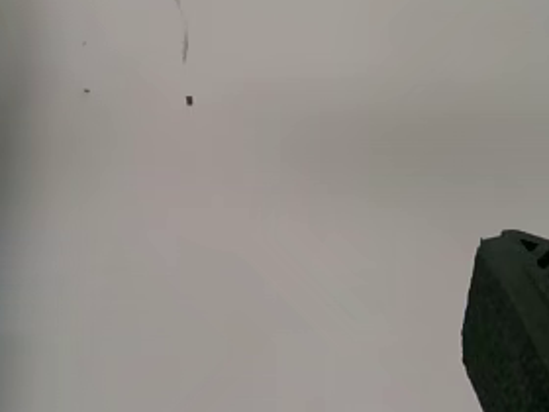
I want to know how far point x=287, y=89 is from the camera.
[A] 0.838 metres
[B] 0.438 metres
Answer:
B
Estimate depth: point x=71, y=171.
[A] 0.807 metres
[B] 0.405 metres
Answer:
B
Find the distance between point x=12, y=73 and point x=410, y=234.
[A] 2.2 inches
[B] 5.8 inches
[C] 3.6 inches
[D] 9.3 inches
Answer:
D
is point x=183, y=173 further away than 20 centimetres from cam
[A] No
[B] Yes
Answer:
B
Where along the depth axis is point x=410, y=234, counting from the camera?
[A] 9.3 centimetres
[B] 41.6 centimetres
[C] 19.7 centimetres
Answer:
B
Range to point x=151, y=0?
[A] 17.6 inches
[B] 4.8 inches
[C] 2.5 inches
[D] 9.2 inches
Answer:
A
